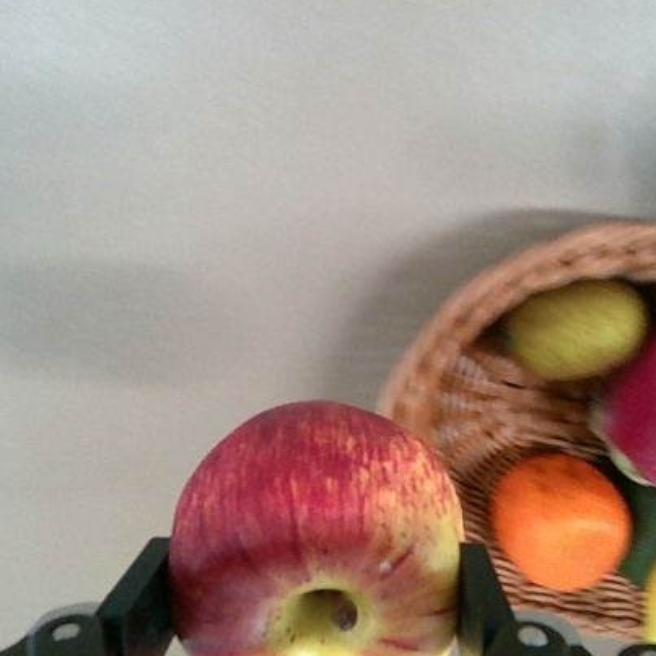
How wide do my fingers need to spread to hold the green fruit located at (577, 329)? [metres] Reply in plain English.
Side to side, the width of the green fruit located at (577, 329) is about 0.065 m.
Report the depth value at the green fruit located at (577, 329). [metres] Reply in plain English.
The green fruit located at (577, 329) lies at roughly 0.293 m from the camera.
